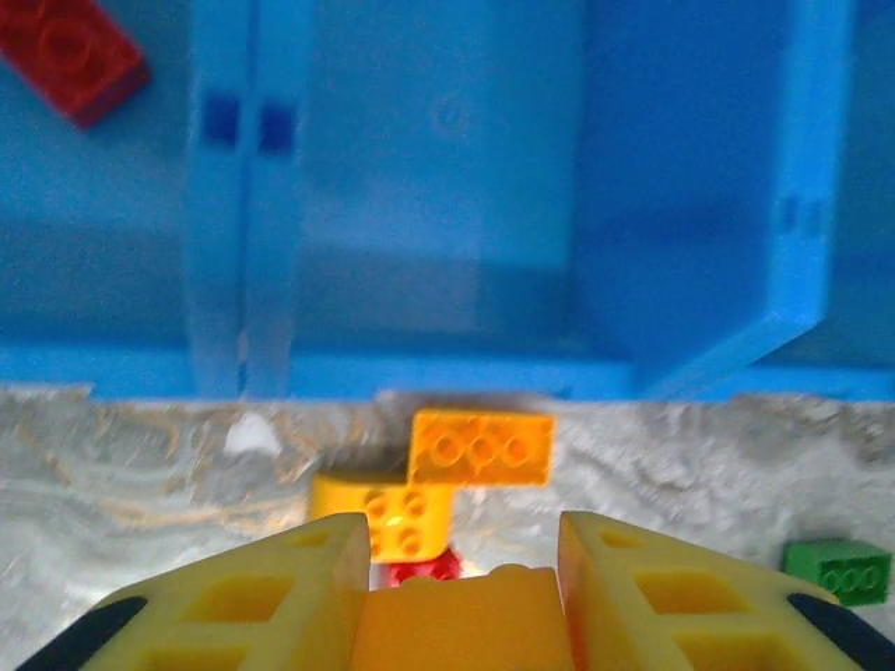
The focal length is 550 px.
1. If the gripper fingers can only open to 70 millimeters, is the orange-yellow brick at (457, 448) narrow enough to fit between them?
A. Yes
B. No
A
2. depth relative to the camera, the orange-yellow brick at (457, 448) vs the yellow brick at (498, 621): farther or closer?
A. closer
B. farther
B
